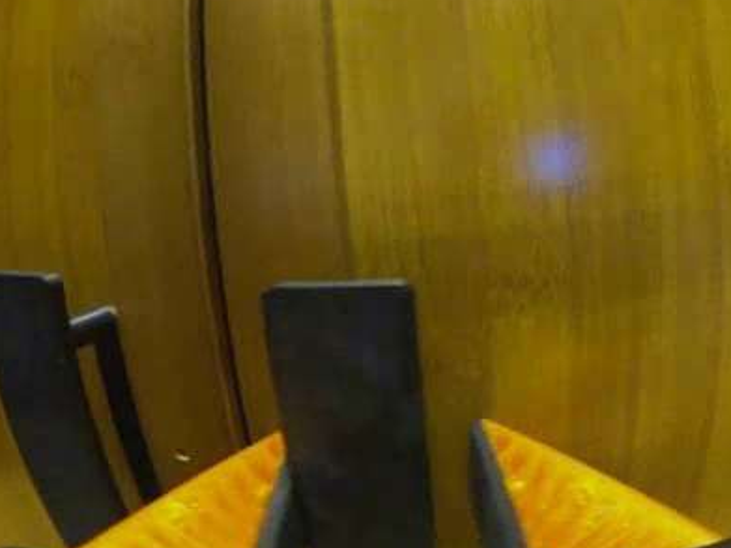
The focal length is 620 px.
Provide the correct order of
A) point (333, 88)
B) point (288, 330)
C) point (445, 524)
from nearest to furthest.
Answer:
point (288, 330) < point (333, 88) < point (445, 524)

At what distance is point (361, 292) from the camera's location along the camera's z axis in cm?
12.2

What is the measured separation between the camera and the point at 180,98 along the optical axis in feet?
0.504

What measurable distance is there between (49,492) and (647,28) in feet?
0.711

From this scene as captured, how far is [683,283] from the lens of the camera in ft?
0.458

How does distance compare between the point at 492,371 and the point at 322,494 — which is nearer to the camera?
the point at 322,494

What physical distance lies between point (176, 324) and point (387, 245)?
6.8 centimetres

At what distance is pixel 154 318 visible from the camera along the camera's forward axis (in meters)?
0.170

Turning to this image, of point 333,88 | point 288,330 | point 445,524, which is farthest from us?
point 445,524

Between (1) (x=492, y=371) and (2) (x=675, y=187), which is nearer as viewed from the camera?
(2) (x=675, y=187)

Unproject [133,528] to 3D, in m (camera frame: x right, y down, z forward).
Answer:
(-0.045, 0.060, 0.104)

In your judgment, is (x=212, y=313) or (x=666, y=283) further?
(x=212, y=313)

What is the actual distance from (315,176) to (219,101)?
0.117 feet

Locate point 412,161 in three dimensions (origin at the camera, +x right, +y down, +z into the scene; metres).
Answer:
(0.012, -0.032, 0.147)

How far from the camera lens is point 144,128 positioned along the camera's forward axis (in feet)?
0.522

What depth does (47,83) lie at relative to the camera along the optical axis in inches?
6.53

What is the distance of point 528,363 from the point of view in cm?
15.3

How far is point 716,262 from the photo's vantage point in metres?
0.136

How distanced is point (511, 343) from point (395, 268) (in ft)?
0.124

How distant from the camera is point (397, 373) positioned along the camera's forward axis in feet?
0.409

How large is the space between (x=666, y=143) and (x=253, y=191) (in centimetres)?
10.8

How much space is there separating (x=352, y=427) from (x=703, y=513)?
120 mm

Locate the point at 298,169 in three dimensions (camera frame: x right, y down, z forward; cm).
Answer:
(-1.8, -3.0, 15.2)
